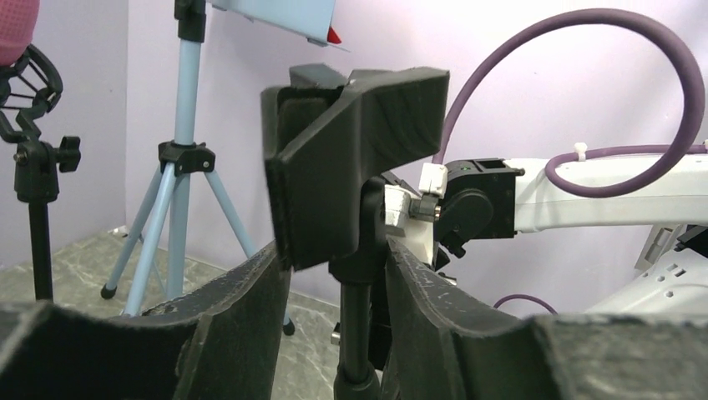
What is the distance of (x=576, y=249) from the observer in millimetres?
616

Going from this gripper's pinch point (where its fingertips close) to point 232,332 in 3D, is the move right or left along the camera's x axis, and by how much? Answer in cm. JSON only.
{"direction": "left", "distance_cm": 2.0}

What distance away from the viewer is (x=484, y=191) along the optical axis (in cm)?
29.1

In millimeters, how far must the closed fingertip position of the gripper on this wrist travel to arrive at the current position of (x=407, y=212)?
80

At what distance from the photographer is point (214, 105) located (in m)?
0.673

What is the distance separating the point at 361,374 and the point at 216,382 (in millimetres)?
120

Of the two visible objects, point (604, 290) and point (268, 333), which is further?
point (604, 290)

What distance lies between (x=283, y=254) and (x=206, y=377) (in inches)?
1.45

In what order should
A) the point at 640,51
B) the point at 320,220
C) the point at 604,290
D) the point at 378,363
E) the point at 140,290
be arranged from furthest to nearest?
1. the point at 604,290
2. the point at 640,51
3. the point at 140,290
4. the point at 378,363
5. the point at 320,220

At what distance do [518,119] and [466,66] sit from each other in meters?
0.121

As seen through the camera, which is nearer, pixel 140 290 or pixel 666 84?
pixel 140 290

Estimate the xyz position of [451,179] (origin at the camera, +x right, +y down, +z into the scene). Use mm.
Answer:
(79, -18, 292)

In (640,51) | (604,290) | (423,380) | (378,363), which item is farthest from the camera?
(604,290)

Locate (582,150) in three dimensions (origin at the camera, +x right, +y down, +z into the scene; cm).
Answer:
(19.2, -4.3, 29.9)

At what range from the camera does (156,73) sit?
26.77 inches

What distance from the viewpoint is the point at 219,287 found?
0.090 meters

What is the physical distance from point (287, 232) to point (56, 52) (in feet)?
2.265

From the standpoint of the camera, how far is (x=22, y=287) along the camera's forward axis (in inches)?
21.28

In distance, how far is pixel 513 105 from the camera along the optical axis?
0.575 m

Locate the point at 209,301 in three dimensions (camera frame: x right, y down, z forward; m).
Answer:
(-0.032, 0.022, 0.081)

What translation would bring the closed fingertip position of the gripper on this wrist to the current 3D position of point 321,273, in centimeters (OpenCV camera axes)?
(-5.8, 12.5, 56.9)

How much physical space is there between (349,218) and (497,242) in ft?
1.966

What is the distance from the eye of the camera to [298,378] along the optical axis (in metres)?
0.495

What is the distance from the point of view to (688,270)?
306 mm

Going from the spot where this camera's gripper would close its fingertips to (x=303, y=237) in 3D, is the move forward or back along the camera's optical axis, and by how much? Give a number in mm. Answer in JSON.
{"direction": "back", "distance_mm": 54}

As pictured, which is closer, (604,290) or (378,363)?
(378,363)
